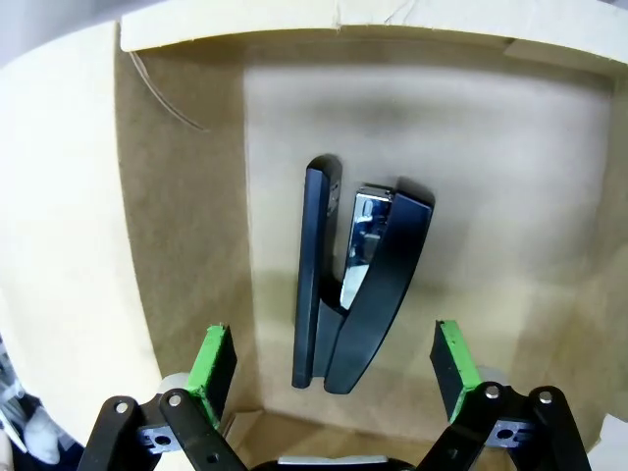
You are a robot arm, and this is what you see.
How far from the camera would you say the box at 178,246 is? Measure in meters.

0.143 m

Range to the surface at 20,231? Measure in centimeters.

14.4 cm

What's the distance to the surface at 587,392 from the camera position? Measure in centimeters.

11.4 cm

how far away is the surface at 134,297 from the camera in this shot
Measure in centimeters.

12.6 cm

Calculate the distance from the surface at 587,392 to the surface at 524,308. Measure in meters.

0.060 m

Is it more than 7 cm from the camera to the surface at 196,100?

Yes

